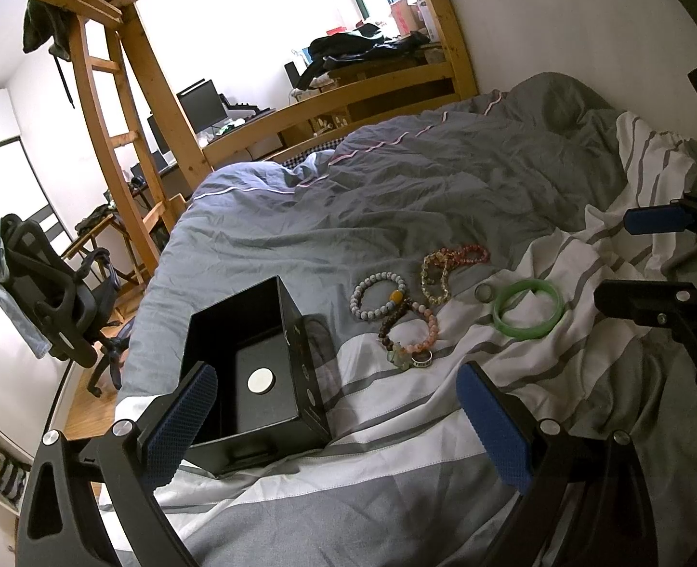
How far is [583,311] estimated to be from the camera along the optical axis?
0.675 feet

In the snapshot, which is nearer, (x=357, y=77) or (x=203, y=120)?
(x=357, y=77)

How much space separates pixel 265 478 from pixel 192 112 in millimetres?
2106

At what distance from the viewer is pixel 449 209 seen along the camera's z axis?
1.259 ft

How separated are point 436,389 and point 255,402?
0.177 m

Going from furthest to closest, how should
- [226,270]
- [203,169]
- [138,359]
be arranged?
[203,169] > [226,270] > [138,359]

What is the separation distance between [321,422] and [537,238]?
0.297m

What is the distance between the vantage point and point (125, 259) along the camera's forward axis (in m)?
1.960

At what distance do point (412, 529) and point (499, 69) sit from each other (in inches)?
49.82

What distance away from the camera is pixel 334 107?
2.964 ft

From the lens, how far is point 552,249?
271mm

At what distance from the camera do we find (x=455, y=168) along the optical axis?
0.506m

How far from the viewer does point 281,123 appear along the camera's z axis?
88.4 cm

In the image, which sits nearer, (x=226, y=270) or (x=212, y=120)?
(x=226, y=270)

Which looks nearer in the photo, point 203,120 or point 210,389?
point 210,389

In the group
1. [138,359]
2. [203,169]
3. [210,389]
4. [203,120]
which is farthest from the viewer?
[203,120]

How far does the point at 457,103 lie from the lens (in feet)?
2.399

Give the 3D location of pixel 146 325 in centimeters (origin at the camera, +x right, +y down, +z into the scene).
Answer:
(-29.6, 6.2, 36.1)

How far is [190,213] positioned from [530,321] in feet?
2.074

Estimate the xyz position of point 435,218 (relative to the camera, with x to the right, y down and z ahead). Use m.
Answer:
(0.116, -0.086, 0.380)

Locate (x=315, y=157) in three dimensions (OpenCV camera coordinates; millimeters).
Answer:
(-89, -350, 771)

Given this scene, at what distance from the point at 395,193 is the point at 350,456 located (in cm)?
39.7

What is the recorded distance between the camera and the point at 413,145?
62.4 centimetres
